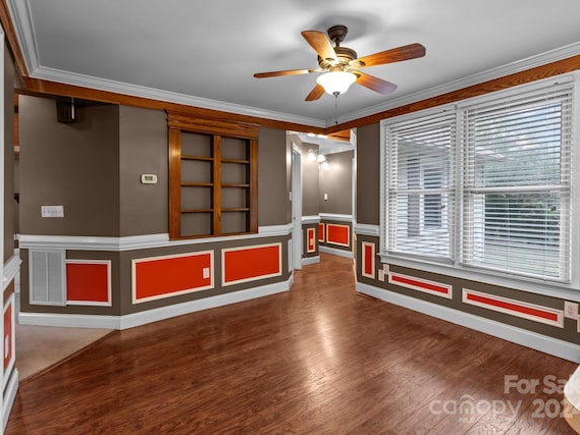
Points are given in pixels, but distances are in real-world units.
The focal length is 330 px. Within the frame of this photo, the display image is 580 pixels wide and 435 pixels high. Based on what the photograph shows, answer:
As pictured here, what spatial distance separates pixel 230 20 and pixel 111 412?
2654 millimetres

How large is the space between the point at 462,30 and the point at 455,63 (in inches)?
24.5

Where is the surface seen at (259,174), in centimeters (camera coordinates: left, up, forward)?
(41, 57, 445)

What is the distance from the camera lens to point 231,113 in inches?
162

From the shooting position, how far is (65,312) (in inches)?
134

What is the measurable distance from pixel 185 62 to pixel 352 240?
16.8 ft

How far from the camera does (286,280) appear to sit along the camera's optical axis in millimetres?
4813

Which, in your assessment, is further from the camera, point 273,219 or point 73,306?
point 273,219

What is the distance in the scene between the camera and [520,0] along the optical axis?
6.80ft

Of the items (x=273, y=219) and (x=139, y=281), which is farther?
(x=273, y=219)

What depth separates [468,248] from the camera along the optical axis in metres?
3.47

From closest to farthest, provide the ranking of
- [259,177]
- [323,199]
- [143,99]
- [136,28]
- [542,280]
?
[136,28], [542,280], [143,99], [259,177], [323,199]

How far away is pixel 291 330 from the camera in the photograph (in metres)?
3.35

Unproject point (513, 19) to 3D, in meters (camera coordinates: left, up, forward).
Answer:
(-1.50, 1.33, 2.28)

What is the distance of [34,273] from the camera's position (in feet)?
11.0

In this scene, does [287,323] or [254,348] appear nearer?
[254,348]

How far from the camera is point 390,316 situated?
3756 millimetres

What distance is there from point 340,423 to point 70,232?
308cm

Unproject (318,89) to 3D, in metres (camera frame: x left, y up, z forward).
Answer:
(-0.23, 1.04, 2.72)

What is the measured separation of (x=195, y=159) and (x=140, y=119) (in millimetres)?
712

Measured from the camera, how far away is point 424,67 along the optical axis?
3070mm

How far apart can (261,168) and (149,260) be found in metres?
1.83

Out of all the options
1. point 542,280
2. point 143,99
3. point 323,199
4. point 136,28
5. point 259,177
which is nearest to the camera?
point 136,28
